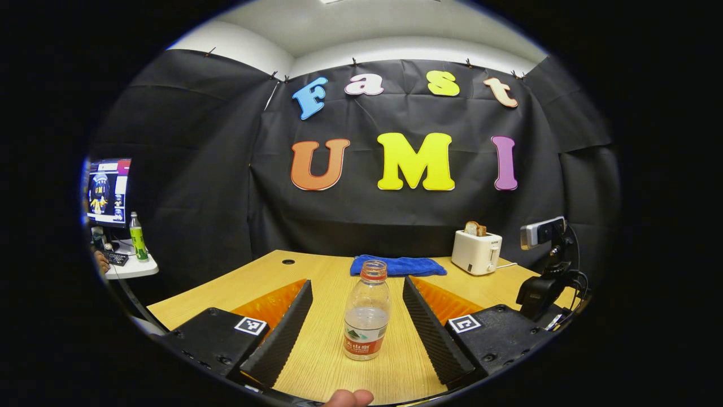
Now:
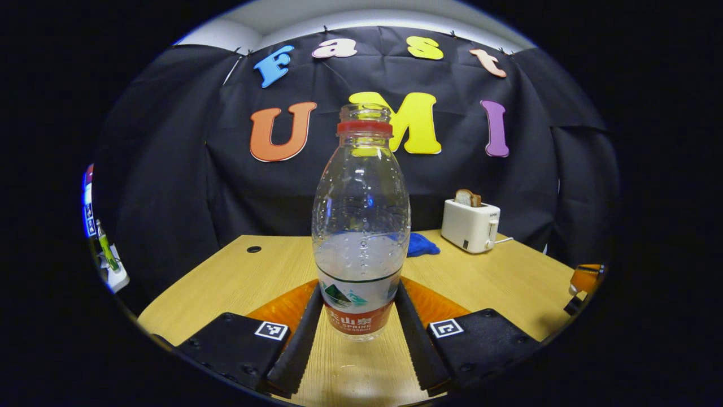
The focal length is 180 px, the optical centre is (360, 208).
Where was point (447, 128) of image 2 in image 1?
[460, 166]
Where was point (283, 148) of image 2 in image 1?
[320, 179]
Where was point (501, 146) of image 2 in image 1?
[510, 179]
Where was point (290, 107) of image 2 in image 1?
[327, 142]
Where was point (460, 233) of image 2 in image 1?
[466, 258]
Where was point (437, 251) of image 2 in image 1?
[444, 272]
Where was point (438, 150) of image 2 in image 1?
[452, 187]
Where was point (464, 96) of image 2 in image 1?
[477, 133]
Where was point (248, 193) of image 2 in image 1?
[286, 215]
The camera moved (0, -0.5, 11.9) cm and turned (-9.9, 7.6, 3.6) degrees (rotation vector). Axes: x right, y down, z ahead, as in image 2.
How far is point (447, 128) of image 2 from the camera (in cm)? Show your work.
In image 1: (460, 166)
Lens distortion: too large to triangulate
Depth by eye ≈ 59.0 cm
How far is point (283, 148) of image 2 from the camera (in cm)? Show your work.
In image 1: (320, 179)
Lens distortion: too large to triangulate
Depth by eye ≈ 62.5 cm
